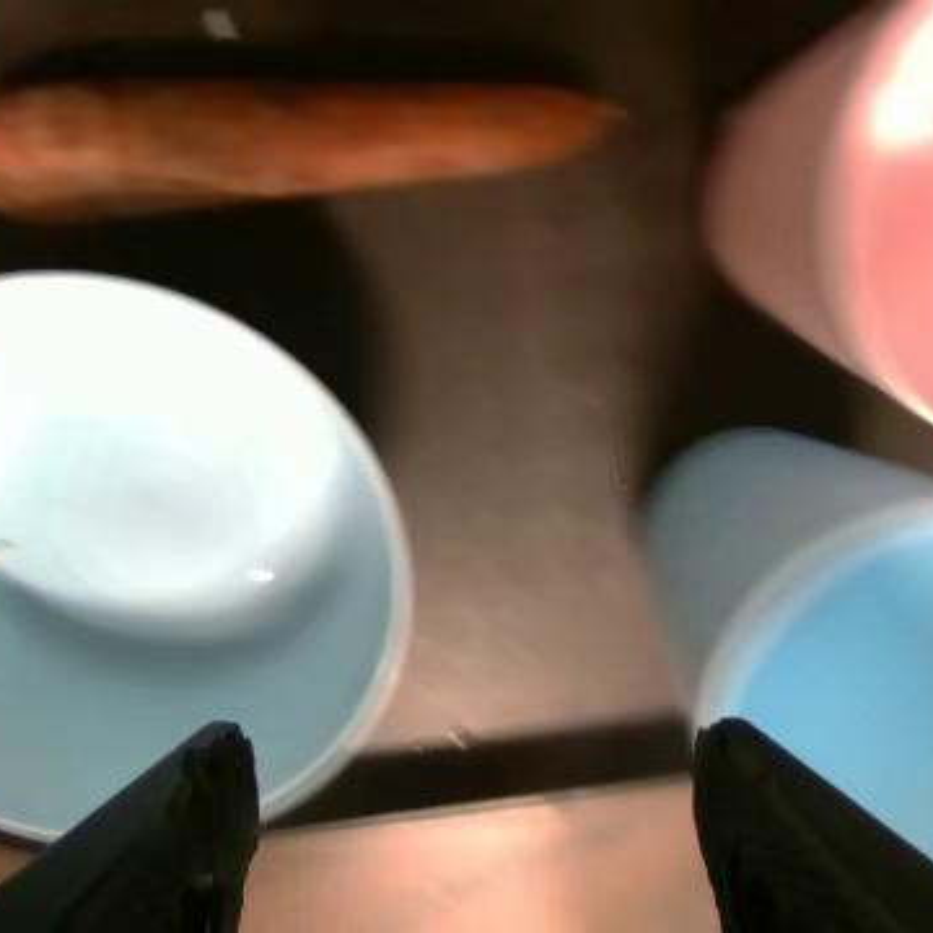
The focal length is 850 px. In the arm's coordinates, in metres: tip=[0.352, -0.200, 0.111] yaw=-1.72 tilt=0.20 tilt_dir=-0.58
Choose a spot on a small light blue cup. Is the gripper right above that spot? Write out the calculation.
Small light blue cup: pixel (908, 623)
Where the gripper would land: (423, 476)
Offset right in the image ≈ 0.098 m
Offset up in the image ≈ -0.017 m
Image right, in the arm's axes = (cos(yaw), sin(yaw)) = (cos(-1.72), sin(-1.72)) = (-0.149, -0.989)
Image up, in the arm's axes = (-sin(yaw), cos(yaw)) = (0.989, -0.149)
Move = offset right × image right + offset up × image up = 0.098 × (-0.149, -0.989) + (-0.017) × (0.989, -0.149) = (-0.031, -0.094) m
New position = tip + move = (0.352, -0.200) + (-0.031, -0.094) = (0.321, -0.294) m
Length of the move = √((-0.031)² + (-0.094)²) = 0.099 m
Lined up (within 0.02 m)? 0.099 ≥ 0.02, so no
